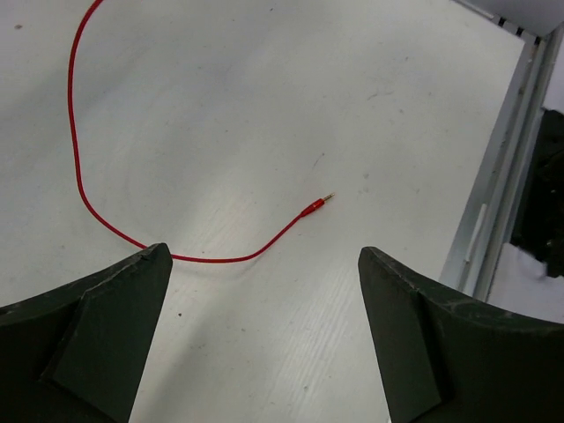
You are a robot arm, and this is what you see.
The camera sees the plug at 316,207 at a depth of 32 cm.
Pixel 533,145 is at a depth of 41 cm.
From the camera's viewpoint, the closer of pixel 499,92 and pixel 197,248 is pixel 197,248.
Of pixel 349,312 and pixel 345,25, nearest the camera position is pixel 349,312.
Measured from the camera, pixel 162,330 is 27 cm away.
Seen from the camera, pixel 235,202 lies at a depth of 32 cm.
The distance from pixel 533,145 to the plug at 316,207 is 29 cm.
